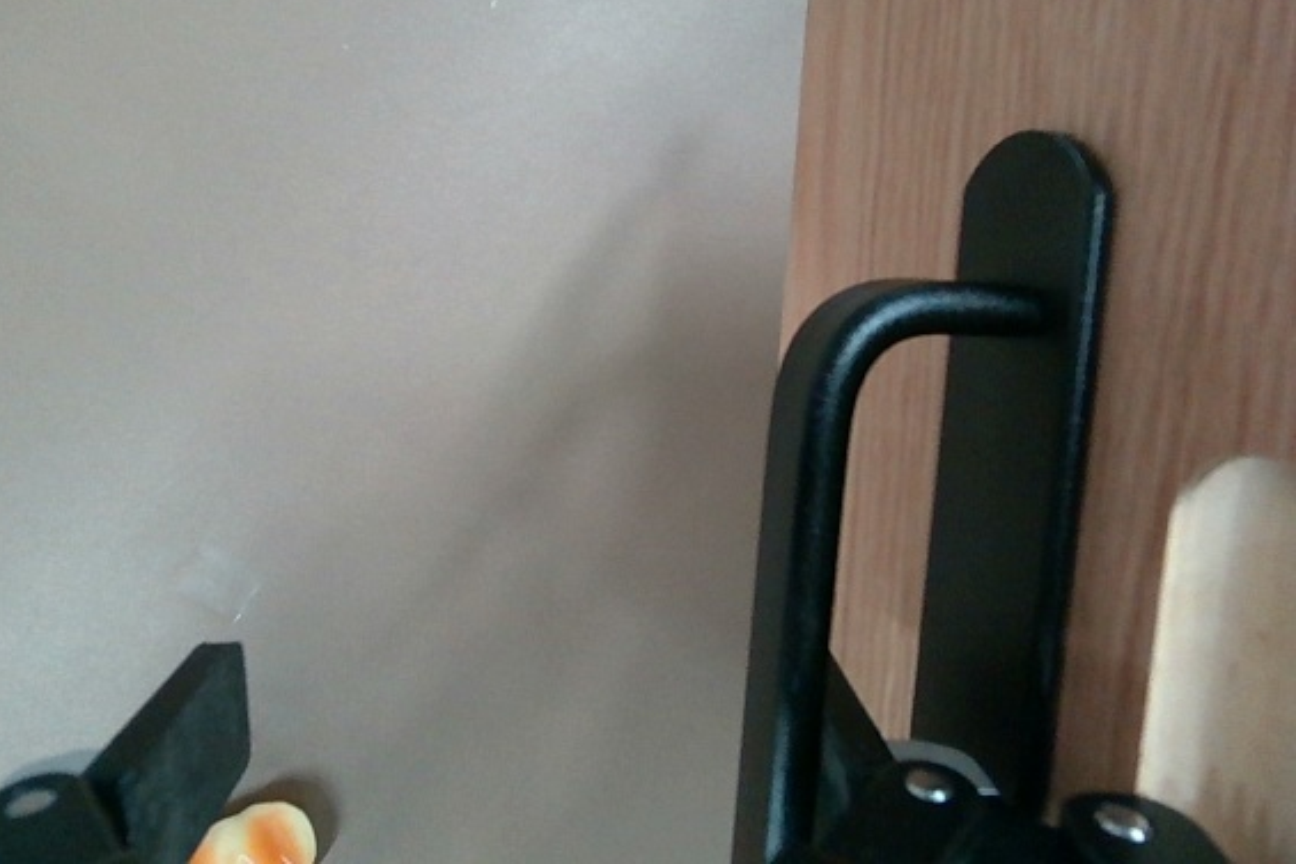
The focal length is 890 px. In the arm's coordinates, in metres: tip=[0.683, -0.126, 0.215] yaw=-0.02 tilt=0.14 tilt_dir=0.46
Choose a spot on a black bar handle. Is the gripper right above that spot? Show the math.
Black bar handle: at (813, 544)
Going straight down, the gripper lands at: (475, 404)
Offset right in the image ~ 0.036 m
Offset up in the image ~ 0.030 m, ignoring height (the point only appears below the landing spot because of the viewpoint)
Image right, in the arm's axes = (cos(yaw), sin(yaw)) = (cos(-0.02), sin(-0.02)) = (1.000, -0.020)
Image up, in the arm's axes = (-sin(yaw), cos(yaw)) = (0.020, 1.000)
Move = offset right * image right + offset up * image up = 0.036 * (1.000, -0.020) + 0.030 * (0.020, 1.000) = (0.037, 0.029) m
Goal = tip + move = (0.683, -0.126) + (0.037, 0.029) = (0.720, -0.097) m
Distance to move = sqrt(0.037**2 + 0.029**2) = 0.047 m
Lined up (within 0.02 m)? 0.047 >= 0.02, so no
